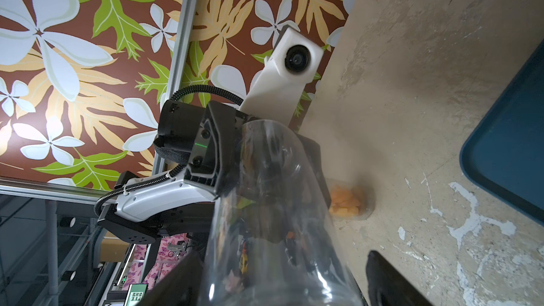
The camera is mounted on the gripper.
Centering the tool tip on the blue tray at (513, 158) calls for a sideways translation of 24.5 cm to the right.
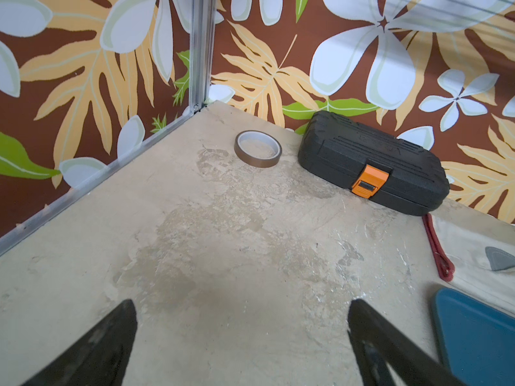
Centering the tool tip on the blue tray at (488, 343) calls for a sideways translation of 28.4 cm to the right.
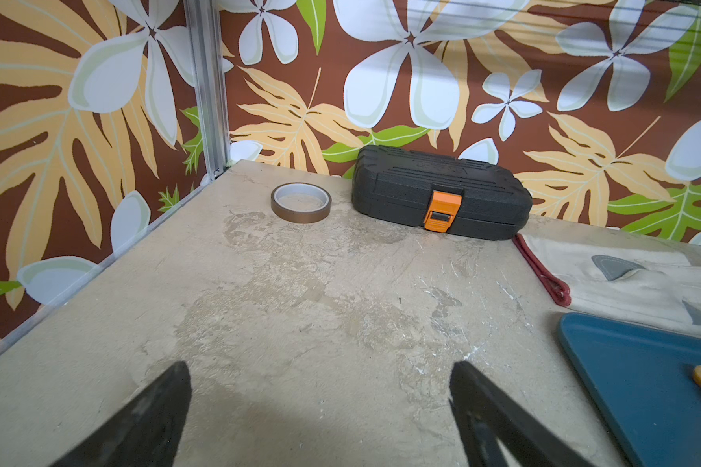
Centering the tool tip on the blue tray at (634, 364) calls for a sideways translation of 28.4 cm to the right.
